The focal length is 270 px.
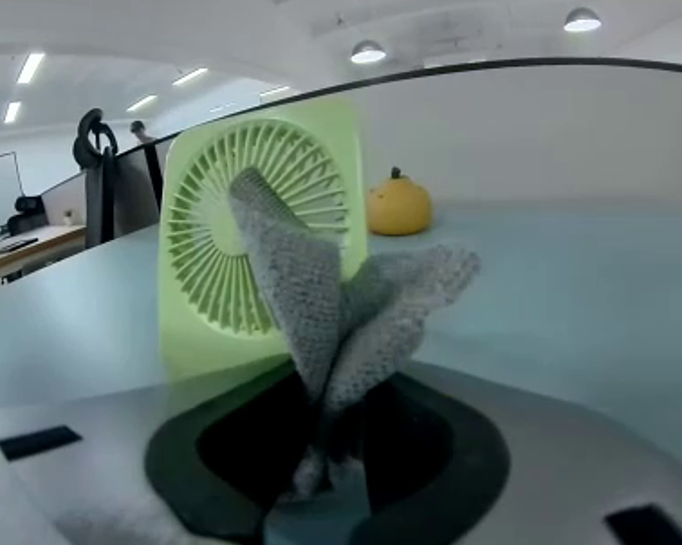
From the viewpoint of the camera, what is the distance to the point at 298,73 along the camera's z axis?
3.941 m

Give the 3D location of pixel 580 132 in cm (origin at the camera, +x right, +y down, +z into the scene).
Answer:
(40.5, -21.2, 32.5)

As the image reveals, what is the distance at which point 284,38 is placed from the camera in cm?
332.4

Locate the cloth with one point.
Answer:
[341,289]

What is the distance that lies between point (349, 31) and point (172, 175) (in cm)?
590.0

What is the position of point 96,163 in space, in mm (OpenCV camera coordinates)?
(-815, -320, 660)

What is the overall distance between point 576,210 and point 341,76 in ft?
22.322

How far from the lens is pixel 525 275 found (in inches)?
8.77

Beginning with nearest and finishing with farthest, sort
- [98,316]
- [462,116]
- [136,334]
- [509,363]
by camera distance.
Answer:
[509,363]
[136,334]
[98,316]
[462,116]

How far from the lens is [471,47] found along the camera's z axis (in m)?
4.188

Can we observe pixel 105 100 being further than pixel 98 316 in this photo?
Yes

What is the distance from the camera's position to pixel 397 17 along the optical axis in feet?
11.389

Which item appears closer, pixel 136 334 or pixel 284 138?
pixel 284 138

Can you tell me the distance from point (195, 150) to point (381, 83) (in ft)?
1.338

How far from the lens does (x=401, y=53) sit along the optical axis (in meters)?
4.697

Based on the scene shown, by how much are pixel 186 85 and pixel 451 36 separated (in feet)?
18.948

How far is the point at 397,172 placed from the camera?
0.332 meters

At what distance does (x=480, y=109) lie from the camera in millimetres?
370
